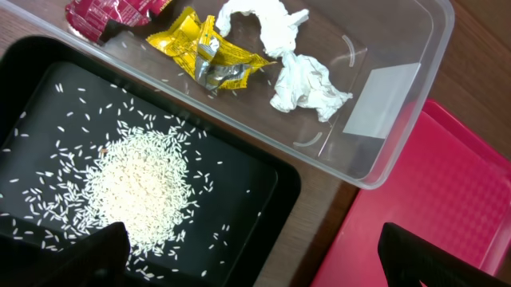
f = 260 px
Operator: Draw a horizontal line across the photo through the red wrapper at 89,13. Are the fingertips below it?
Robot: Yes
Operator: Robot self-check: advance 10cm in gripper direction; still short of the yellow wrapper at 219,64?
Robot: Yes
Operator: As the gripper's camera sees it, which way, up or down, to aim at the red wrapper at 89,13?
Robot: up
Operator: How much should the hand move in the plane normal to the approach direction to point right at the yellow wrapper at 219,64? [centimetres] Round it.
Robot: left: 3; up: 3
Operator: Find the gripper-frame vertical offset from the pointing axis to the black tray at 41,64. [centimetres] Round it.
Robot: up: 4
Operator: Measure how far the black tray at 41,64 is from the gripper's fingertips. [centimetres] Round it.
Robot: 24
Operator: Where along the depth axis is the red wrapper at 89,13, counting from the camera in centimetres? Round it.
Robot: 21
